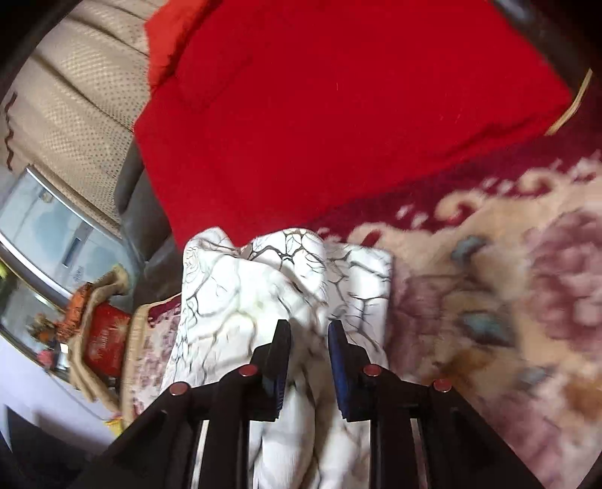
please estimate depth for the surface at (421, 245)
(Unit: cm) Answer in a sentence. Along the camera's viewing axis, the surface at (421, 245) is 20 centimeters out.
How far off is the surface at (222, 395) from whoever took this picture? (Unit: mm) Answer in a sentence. The z-distance from the camera to the surface at (222, 395) is 61 millimeters.
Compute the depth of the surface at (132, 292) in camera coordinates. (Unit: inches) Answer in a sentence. From where the picture was taken, the surface at (132, 292) is about 35 inches away.
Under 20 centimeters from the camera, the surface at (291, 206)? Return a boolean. False
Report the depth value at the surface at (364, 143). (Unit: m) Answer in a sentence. The surface at (364, 143) appears at a camera distance of 0.27 meters.
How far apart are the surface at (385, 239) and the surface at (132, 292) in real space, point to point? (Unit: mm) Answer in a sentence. The direct distance between the surface at (385, 239) and the surface at (132, 292) works out to 1145 millimeters.
